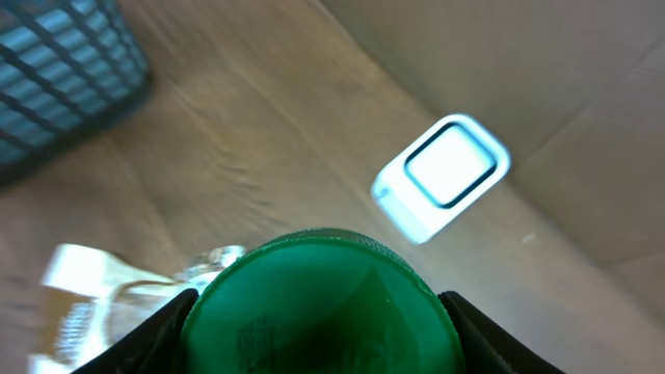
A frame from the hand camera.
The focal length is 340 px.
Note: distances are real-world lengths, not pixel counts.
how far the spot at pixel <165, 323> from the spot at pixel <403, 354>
0.051 metres.
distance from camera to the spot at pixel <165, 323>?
0.071 metres.
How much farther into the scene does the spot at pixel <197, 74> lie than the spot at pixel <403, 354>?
0.441 metres.
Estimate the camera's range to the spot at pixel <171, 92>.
0.500 metres.
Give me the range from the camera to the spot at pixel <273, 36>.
0.544 metres.
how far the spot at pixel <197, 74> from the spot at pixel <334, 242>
0.517 metres.
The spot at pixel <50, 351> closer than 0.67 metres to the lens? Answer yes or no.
Yes.
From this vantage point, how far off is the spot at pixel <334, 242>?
0.075 metres.
